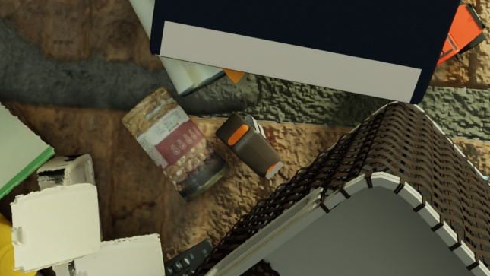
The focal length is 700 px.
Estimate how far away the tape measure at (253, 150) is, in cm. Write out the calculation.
Endpoints: (227, 119), (278, 170)
True size ≈ 7.1 cm
Apparent size = √((278 − 227)² + (170 − 119)²) = 72 px
Distance from the camera = focal length × true size ÷ apparent size = 700 × 7.1 ÷ 72 = 69.0 cm
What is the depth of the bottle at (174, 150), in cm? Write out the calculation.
Endpoints: (141, 101), (211, 186)
True size ≈ 10.9 cm
Apparent size = √((211 − 141)² + (186 − 101)²) = 110 px
Distance from the camera = focal length × true size ÷ apparent size = 700 × 10.9 ÷ 110 = 69.4 cm
